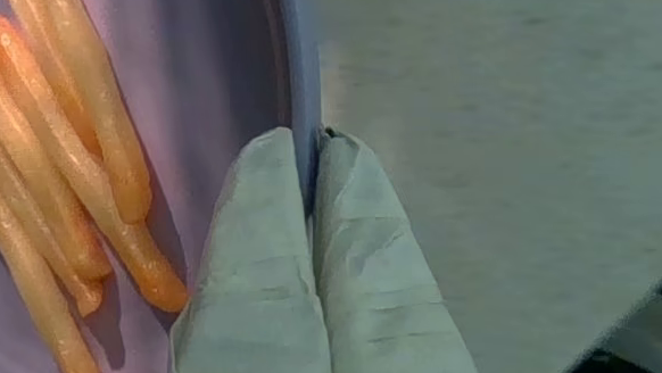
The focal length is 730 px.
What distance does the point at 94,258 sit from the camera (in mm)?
176

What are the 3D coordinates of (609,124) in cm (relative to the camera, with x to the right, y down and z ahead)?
(9.2, -2.1, 25.9)

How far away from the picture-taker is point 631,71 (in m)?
0.255

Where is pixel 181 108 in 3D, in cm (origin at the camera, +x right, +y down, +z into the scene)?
(-3.6, -1.9, 17.2)

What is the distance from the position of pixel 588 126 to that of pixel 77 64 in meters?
0.172

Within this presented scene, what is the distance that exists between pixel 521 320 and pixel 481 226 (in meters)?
0.038

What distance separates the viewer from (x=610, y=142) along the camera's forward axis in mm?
261

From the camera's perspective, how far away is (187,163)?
0.173 meters

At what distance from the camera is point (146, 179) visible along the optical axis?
0.172 m

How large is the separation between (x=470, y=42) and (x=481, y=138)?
34 millimetres

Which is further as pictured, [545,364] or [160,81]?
[545,364]

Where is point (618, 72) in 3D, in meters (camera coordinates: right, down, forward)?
(0.093, -0.038, 0.256)

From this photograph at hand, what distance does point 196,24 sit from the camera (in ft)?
0.549

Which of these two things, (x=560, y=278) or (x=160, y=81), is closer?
(x=160, y=81)

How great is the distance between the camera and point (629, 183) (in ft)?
0.858

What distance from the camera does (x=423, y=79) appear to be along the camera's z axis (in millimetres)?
270

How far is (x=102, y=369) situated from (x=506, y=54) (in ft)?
0.558

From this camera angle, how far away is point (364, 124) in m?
0.278

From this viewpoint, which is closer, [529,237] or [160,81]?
[160,81]

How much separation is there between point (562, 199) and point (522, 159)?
0.019 metres

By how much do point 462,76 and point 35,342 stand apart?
168 millimetres
